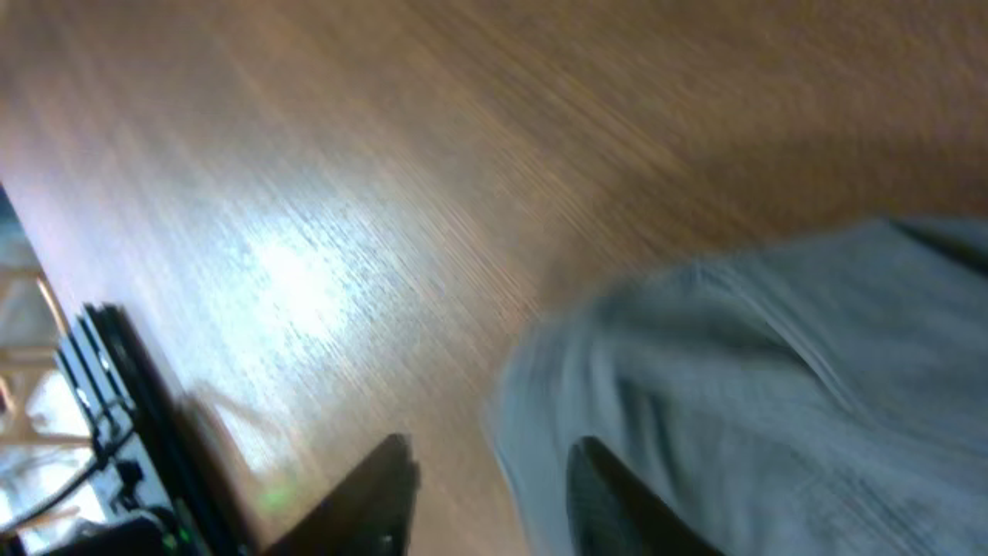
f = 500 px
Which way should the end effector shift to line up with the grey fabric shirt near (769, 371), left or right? right
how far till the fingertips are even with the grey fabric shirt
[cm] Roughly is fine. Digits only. 9
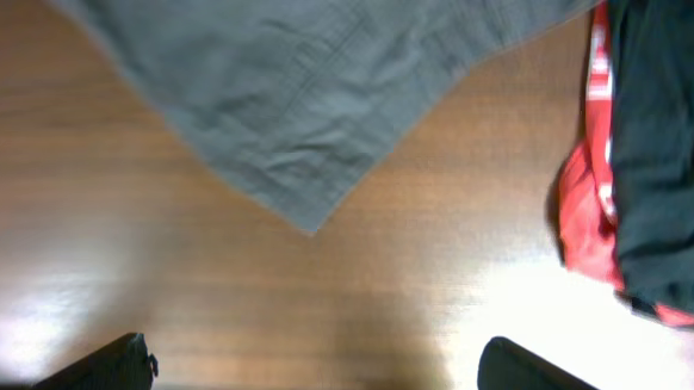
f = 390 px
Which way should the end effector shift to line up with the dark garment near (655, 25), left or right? right
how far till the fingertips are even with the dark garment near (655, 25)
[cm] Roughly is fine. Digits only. 27
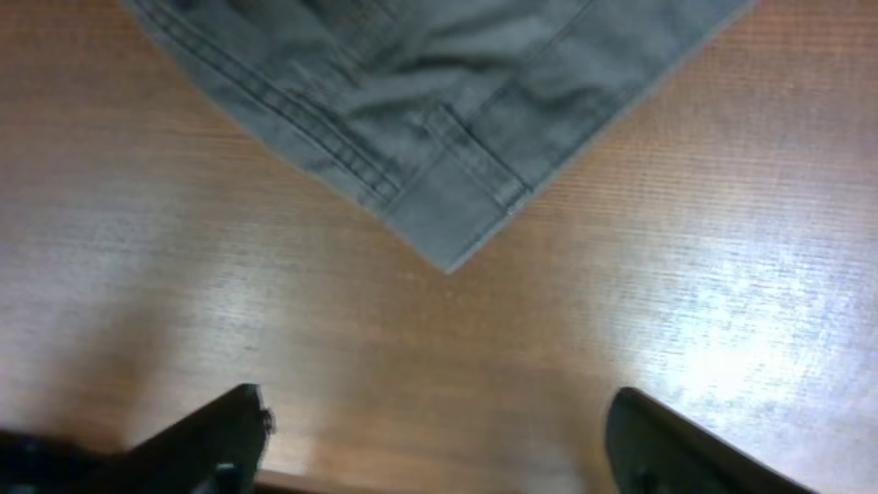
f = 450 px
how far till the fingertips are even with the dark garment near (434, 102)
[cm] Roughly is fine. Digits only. 12
